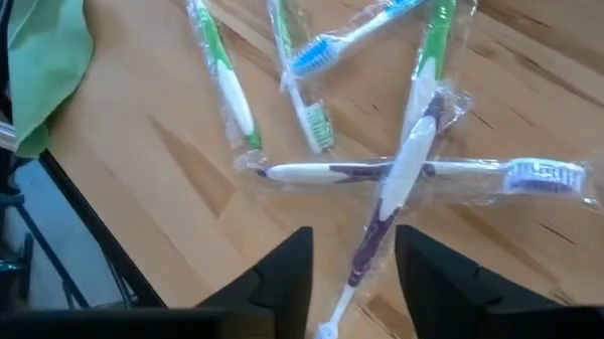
lateral correction for the toothbrushes @ (404, 172):
right
gripper lateral delta to the green cloth-like sheet @ (45, 60) (cm; positive means right):
-30.5
Camera frame vertical offset sign from the tool axis for the green cloth-like sheet @ (45, 60):
up
forward reach from the fingertips to the toothbrushes @ (404, 172) (cm):
6.7
